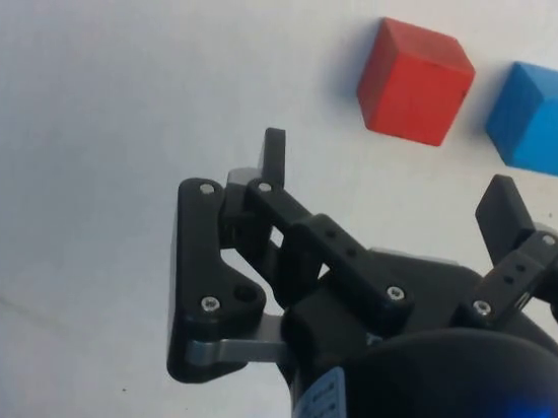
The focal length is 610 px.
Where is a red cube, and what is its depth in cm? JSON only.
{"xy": [418, 73], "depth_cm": 34.2}
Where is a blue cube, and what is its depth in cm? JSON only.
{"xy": [549, 119], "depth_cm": 36.8}
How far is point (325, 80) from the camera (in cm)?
39.6
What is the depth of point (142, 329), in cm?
53.9
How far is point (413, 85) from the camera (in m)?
0.347
